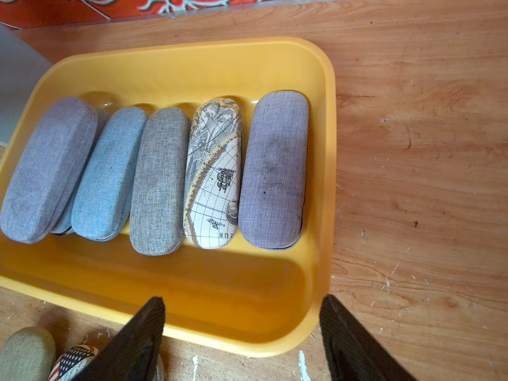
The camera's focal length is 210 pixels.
Query: longest dimension the grey case at column 271, row 201
I need it in cm.
Result: 15.6
Query: Let me know whether the grey case at column 271, row 201 exceeds 4 centimetres in width.
Result: yes
Query: How far does the grey case at column 271, row 201 lie from the point of view of this shot? I need it in cm.
Result: 19.8
